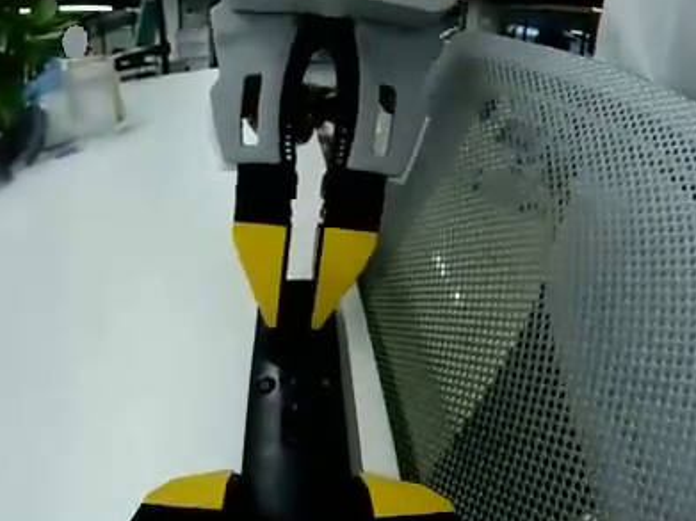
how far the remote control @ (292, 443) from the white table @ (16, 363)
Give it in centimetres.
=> 16.4cm or so.
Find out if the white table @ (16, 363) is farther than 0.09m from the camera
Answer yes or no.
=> yes
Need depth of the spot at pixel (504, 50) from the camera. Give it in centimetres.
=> It's roughly 18.7cm from the lens.
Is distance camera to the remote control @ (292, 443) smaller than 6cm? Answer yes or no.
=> no
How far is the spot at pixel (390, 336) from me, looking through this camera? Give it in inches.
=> That's 8.0in.
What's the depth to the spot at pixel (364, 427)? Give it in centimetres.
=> I'd say 13.4cm.
